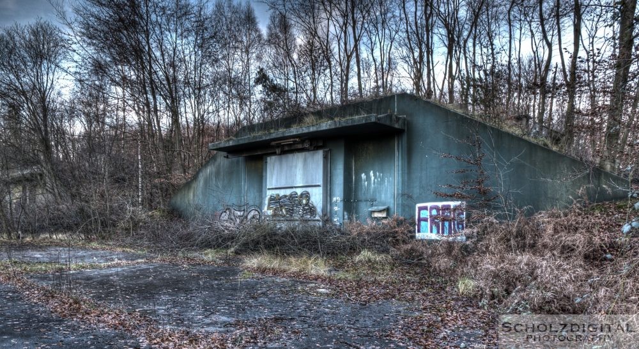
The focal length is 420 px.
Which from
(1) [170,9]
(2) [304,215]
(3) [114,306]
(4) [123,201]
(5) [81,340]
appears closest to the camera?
(5) [81,340]

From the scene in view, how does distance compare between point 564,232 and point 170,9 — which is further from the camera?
point 170,9

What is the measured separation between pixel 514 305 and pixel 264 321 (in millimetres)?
2947

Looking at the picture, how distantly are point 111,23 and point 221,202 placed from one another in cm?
962

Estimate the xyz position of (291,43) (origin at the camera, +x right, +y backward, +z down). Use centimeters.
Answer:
(-143, -2133, -659)

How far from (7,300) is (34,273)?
2.66 meters

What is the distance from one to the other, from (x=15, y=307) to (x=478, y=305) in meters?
5.85

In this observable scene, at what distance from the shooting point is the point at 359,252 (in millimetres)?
10109

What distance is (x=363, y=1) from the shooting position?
20.0m

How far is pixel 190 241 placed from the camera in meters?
12.2

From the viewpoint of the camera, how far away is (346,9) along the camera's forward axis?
65.8ft

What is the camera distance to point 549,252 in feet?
20.5

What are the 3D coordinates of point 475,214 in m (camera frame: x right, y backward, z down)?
(3.16, -8.59, 0.81)

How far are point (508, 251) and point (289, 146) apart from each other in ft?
26.9

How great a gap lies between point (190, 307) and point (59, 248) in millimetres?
10070

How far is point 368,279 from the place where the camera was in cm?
741

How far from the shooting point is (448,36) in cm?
1872

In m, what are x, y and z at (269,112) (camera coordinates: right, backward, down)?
(-2.27, -19.14, -2.82)

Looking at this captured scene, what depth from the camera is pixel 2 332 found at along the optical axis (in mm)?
4211

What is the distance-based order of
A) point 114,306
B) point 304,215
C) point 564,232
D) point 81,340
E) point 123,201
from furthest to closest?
point 123,201 > point 304,215 > point 564,232 > point 114,306 > point 81,340

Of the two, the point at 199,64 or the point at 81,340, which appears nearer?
the point at 81,340

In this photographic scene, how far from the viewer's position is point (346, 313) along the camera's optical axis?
5141 millimetres

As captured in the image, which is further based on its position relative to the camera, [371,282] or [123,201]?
[123,201]
